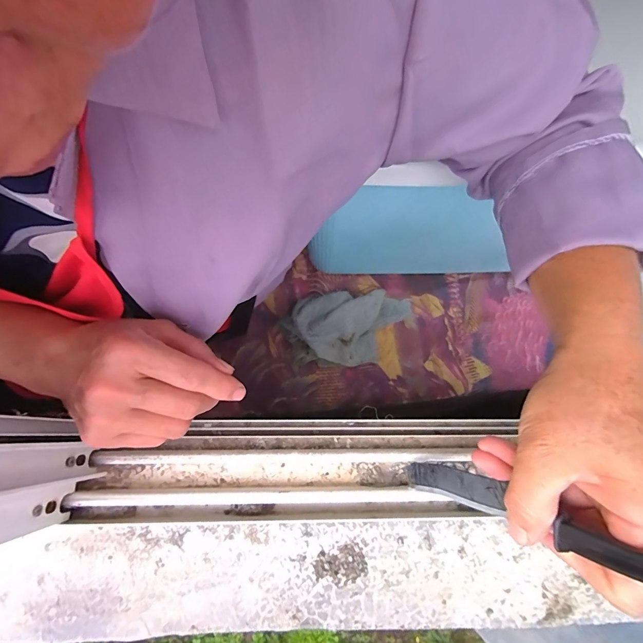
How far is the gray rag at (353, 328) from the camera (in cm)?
61.0
